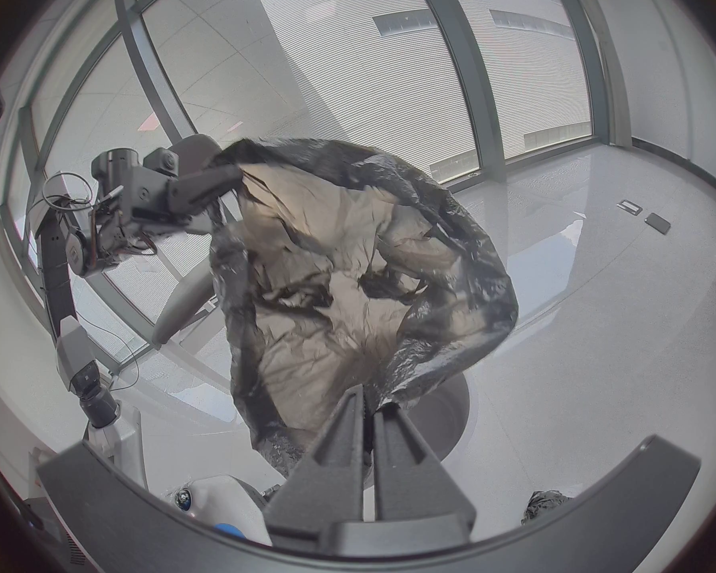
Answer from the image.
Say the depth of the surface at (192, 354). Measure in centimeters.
35.3 centimeters
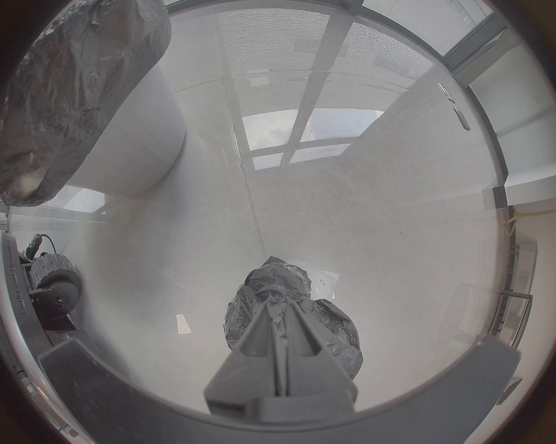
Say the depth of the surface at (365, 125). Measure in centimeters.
23.5 centimeters
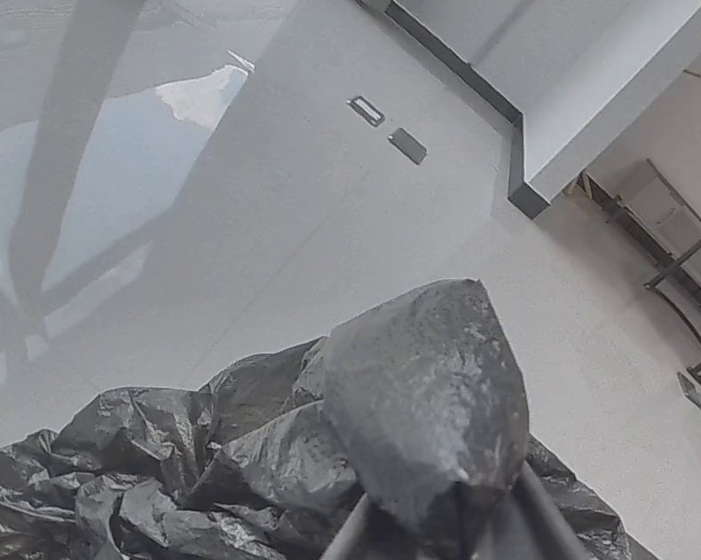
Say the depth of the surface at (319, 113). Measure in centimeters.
113.9 centimeters
